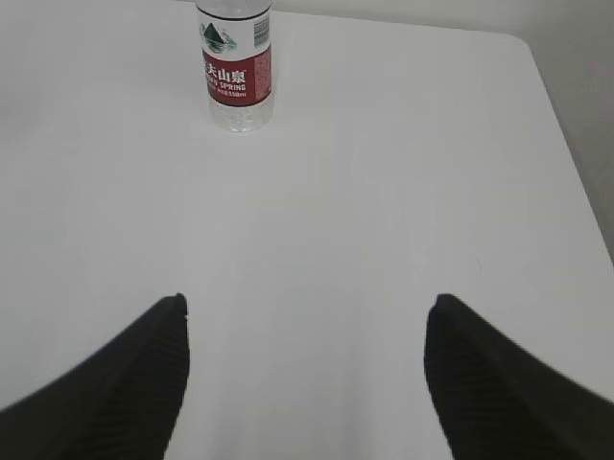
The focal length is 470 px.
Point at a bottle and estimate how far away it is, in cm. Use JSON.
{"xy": [235, 31], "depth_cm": 38.7}
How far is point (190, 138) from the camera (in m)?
0.47
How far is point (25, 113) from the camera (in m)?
0.47
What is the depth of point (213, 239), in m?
0.40
